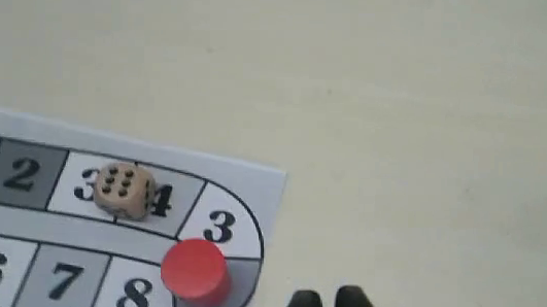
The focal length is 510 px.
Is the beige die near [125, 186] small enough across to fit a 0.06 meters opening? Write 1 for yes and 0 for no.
1
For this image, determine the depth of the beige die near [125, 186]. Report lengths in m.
0.317
